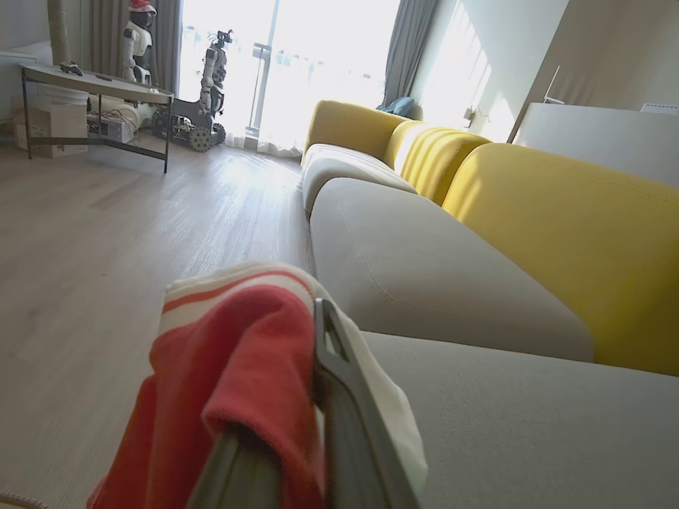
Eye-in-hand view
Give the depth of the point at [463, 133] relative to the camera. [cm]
187.8 centimetres

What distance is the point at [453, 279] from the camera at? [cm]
80.3 centimetres

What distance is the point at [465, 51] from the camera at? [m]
2.702 metres

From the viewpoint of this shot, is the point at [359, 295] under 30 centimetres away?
no

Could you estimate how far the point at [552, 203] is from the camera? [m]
1.087 metres

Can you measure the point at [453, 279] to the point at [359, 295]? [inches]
8.3 inches

